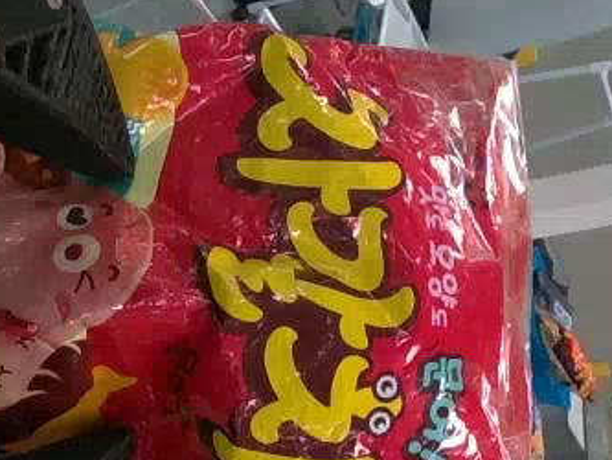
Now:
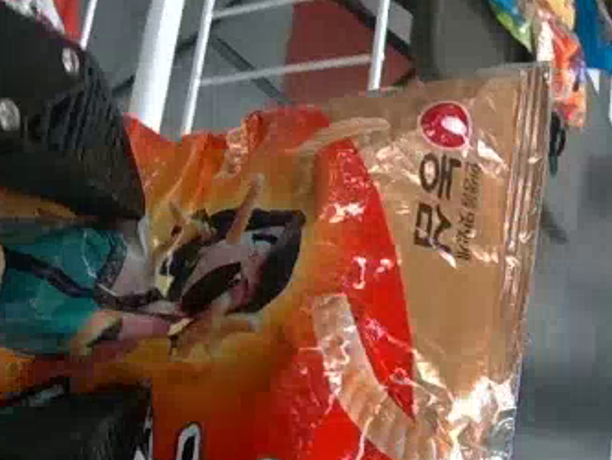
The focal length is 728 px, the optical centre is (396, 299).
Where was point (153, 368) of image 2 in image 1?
moved
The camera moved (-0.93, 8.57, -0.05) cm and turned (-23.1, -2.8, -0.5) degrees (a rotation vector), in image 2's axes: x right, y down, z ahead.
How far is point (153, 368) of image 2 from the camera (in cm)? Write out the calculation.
Match in image 1: it moved, so can't triangulate
Depth by eye ≈ 16.5 cm
